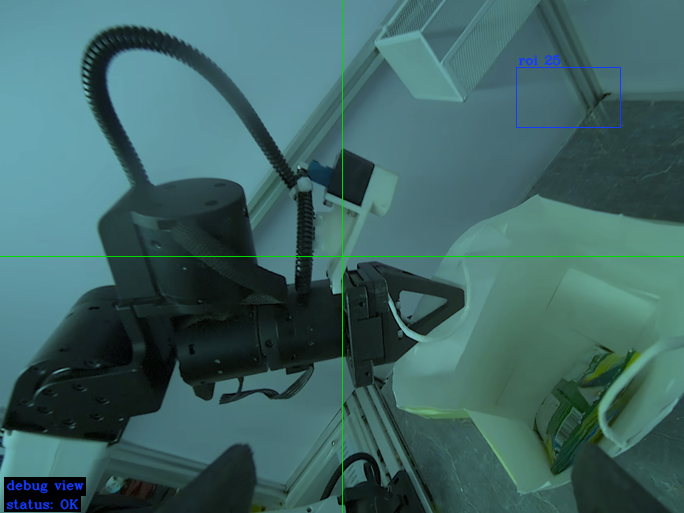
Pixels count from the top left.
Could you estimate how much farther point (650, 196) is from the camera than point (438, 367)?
Point (650, 196) is farther by 6.5in.
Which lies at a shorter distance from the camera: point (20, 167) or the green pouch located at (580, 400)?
That's the green pouch located at (580, 400).
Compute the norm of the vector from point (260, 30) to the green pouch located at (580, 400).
About 24.2in apart.
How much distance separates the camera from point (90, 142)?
It's 20.8in away.
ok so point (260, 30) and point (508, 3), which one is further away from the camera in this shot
Point (260, 30) is farther.
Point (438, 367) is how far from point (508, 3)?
My estimate is 16.9in.
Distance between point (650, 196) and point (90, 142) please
~30.5in
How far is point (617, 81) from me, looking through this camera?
23.6in.
